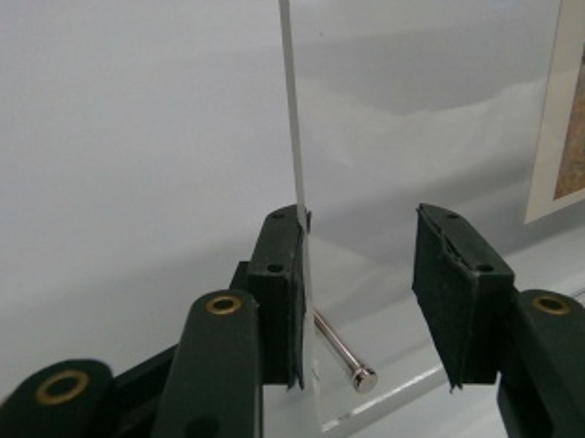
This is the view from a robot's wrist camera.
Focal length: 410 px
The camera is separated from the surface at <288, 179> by 8 inches.
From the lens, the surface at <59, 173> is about 8 inches away.
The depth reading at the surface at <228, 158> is 8 inches.
